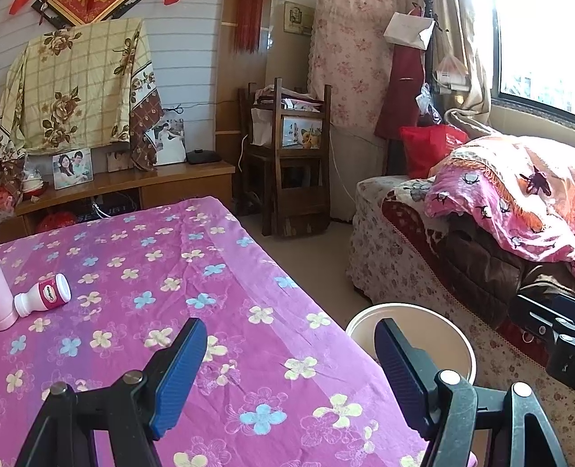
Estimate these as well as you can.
[request] Straight-line distance, the flowered purple counter at <200, 283> to the bench at <245, 346>, in inches?
[reply] 6.2 inches.
[request] How much distance separates the camera from the flowered purple counter at <200, 283>, in inches?
[reply] 17.0 inches.
[request] Pick the nearer of the bench at <245, 346> and the spot at <326, 207>.
[reply] The bench at <245, 346>.
[request] Tell me the distance between the spot at <338, 267> and the spot at <246, 433>. I need it in inches.
[reply] 46.4 inches.
[request] Depth reading at the spot at <450, 165>, in inches?
[reply] 28.1 inches.
[request] how much deeper in the frame is the spot at <245, 62> than the spot at <374, 253>
I need it in inches.
[reply] 23.4 inches.
